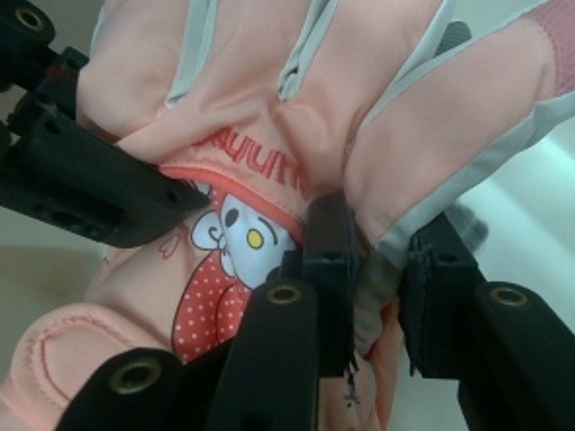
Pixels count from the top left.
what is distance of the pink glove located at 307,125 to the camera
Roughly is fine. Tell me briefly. I'd estimate 9 cm.
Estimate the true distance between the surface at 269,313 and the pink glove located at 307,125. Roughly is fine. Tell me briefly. My estimate is 4 cm.
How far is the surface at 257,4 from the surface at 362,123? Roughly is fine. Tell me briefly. Straight line: 3 cm.
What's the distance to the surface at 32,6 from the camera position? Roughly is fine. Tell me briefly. That's 11 cm.
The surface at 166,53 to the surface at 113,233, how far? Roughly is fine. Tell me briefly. Roughly 4 cm.
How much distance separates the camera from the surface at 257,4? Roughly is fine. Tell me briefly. I'd estimate 8 cm.
